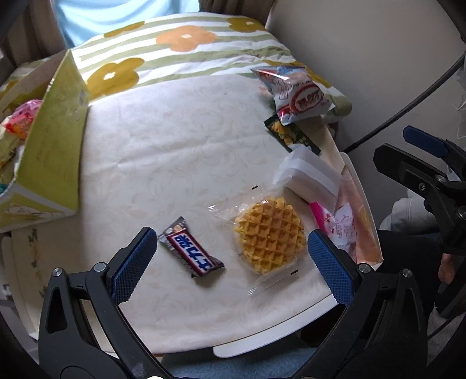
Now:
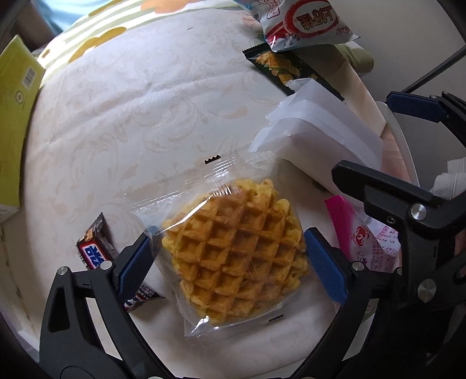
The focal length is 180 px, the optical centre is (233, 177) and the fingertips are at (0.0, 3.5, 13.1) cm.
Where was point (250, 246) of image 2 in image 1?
[278, 225]
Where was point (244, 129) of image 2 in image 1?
[266, 171]
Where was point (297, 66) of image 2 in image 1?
[294, 132]
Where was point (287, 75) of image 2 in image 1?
[288, 139]
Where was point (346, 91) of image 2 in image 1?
[322, 144]
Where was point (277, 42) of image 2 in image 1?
[284, 117]
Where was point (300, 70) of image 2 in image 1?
[295, 134]
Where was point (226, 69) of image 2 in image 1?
[254, 132]
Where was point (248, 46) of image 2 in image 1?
[266, 116]
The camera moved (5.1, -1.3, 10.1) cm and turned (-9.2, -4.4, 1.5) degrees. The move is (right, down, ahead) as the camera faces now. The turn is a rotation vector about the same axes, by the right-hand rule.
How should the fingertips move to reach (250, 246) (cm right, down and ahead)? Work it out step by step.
In image 1: (278, 225)
Lens distortion: small
Corrected for the turn = (278, 225) rotated by (9.2, 4.4, -1.5) degrees = (292, 194)
Parallax in y = 194 − 246 = -52 px
Pixels from centre = 194 − 177 = 17 px
Depth = (focal length × move down − pixels from centre × move ahead) ÷ parallax = (180 × (-1.3) − 17 × 10.1) ÷ (-52) = (-234 − 171.7) ÷ (-52) = -405.7 ÷ (-52) = 7.8 cm
Right of the camera ≈ 0.8 cm
Down from the camera ≈ 3.2 cm
Offset = (right, down, depth) − fingertips = (0.8, 3.2, 7.8) − (0.0, 3.5, 13.1) = (0.8, -0.3, -5.3) cm
Between the fingers? maybe
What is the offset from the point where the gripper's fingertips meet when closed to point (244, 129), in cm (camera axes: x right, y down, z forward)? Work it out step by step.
In image 1: (266, 171)
Lens distortion: small
Corrected for the turn = (266, 171) rotated by (9.2, 4.4, -1.5) degrees = (281, 140)
Parallax in x = 281 − 244 = 37 px
Pixels from centre = 281 − 233 = 48 px
Depth = (focal length × move right − pixels from centre × move ahead) ÷ parallax = (180 × 5.1 − 48 × 10.1) ÷ 37 = (918 − 484.8) ÷ 37 = 433.2 ÷ 37 = 11.7 cm
Right of the camera = (x − centre x) × depth ÷ focal length = (244 − 233) × 11.7 ÷ 180 = 0.7 cm
Down from the camera = (y − centre y) × depth ÷ focal length = (129 − 177) × 11.7 ÷ 180 = -3.1 cm
Offset = (right, down, depth) − fingertips = (0.7, -3.1, 11.7) − (0.0, 3.5, 13.1) = (0.7, -6.6, -1.4) cm
Between the fingers? no
